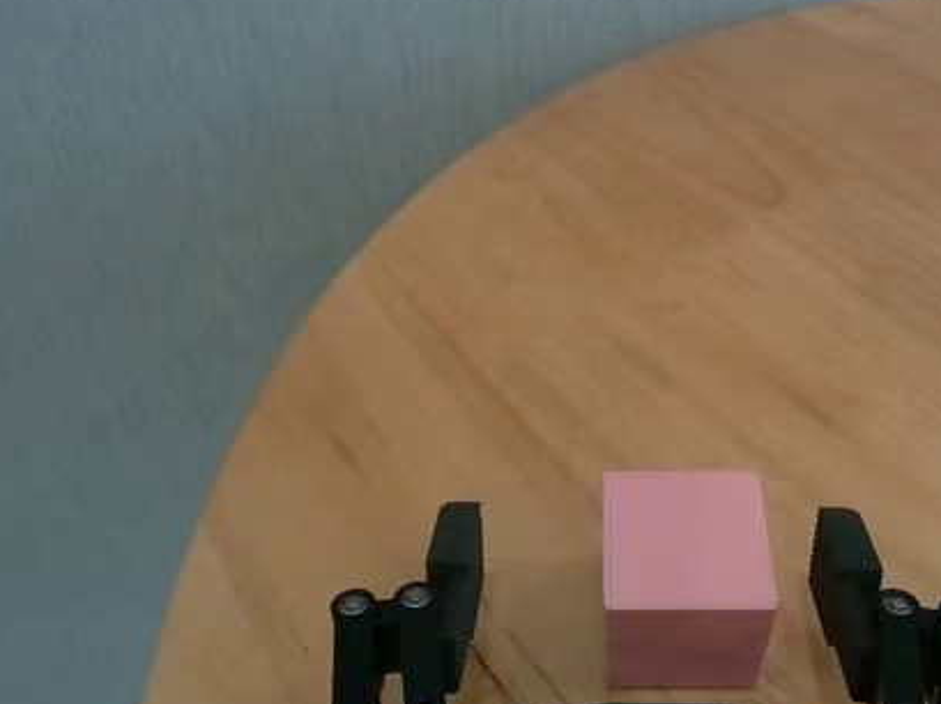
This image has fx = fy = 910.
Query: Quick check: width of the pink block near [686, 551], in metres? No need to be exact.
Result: Approx. 0.03m.
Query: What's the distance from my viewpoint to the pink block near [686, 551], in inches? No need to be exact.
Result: Approx. 6in.
